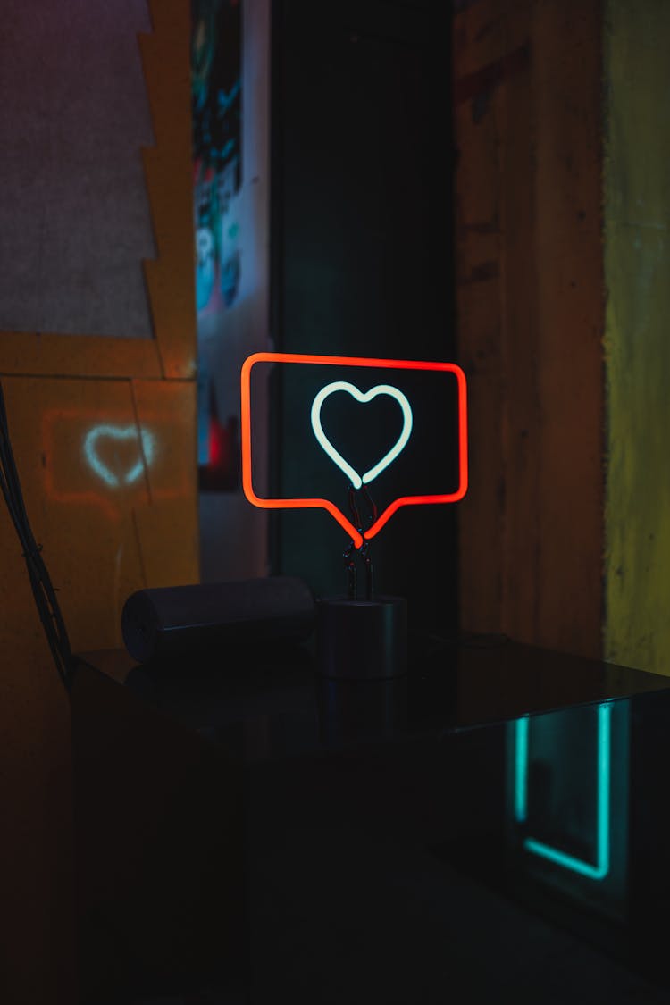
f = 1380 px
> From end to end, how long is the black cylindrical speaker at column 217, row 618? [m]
Approximately 0.20 meters.
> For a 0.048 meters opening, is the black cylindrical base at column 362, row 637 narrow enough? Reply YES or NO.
NO.
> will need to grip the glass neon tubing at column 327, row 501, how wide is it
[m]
Somewhere near 0.24 meters.
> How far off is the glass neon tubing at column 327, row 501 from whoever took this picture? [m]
Estimated at 1.41 meters.
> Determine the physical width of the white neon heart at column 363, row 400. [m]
Probably around 0.11 meters.
